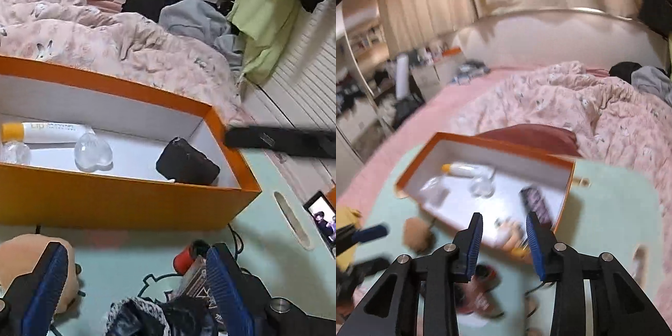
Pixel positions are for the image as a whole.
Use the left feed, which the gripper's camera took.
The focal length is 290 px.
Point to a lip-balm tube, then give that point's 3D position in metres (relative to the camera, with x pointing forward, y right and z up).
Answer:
[42,132], at (0.242, -0.112, 0.033)

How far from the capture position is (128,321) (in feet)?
0.475

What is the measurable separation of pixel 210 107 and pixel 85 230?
0.206m

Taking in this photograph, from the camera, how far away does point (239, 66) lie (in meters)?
1.173

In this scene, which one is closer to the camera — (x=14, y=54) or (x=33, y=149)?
(x=33, y=149)

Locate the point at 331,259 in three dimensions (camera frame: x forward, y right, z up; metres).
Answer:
(0.371, 0.250, -0.134)

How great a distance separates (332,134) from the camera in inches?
5.76

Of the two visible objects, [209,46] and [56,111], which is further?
[209,46]

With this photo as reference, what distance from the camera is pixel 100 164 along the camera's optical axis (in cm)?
27.3

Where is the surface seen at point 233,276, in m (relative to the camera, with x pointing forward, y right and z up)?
(0.094, 0.023, -0.038)

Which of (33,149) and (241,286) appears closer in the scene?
(241,286)

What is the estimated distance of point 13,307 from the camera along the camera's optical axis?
7.2cm

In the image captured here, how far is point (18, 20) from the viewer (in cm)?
76.7

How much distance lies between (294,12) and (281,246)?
1.006m

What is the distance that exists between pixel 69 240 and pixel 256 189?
0.559 feet

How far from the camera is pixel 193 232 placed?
0.279 meters

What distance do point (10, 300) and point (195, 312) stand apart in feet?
0.419

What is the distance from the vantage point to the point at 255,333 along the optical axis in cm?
6.9

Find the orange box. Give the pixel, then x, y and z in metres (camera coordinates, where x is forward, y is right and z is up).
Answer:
(108, 184), at (0.182, -0.038, -0.011)
